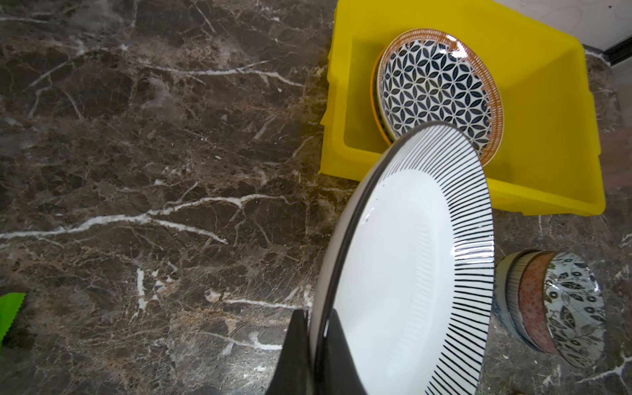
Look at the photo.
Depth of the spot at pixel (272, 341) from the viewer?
25.4 centimeters.

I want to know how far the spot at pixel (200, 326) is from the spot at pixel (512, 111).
56.8 centimeters.

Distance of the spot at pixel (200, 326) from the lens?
24.1 centimeters.

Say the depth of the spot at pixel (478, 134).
32.8 centimeters.

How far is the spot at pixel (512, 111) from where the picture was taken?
39.2 centimeters.

